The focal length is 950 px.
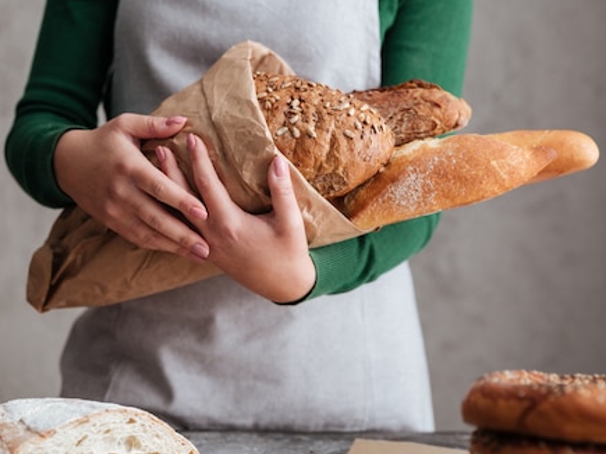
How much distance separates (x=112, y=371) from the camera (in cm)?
132

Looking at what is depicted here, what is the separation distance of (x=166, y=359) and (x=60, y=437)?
39cm

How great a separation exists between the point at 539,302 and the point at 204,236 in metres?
1.74

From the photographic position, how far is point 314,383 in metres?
1.31

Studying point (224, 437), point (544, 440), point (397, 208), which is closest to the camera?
point (544, 440)

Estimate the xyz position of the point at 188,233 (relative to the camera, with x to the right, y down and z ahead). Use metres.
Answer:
(-0.13, 0.01, 1.05)

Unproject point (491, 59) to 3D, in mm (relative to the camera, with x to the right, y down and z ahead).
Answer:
(513, -458, 2599)

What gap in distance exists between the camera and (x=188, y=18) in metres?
1.32

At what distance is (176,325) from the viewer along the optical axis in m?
1.30

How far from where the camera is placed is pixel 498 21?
2596 mm

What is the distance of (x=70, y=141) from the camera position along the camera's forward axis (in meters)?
1.15

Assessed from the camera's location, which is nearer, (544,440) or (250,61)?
(544,440)

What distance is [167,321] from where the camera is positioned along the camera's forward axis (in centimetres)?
130

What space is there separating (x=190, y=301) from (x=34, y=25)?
1478 mm

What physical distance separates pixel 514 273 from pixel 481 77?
1.79ft

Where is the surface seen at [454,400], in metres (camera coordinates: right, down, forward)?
(0.42, 0.48, 2.65)

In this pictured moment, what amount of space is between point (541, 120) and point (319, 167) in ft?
5.58

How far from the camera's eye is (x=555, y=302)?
260 cm

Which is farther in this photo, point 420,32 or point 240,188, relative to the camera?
point 420,32

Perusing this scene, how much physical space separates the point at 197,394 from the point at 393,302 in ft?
1.06

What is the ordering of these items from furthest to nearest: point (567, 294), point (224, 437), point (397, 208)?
1. point (567, 294)
2. point (224, 437)
3. point (397, 208)

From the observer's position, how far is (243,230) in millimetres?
1037

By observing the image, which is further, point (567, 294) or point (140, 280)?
point (567, 294)
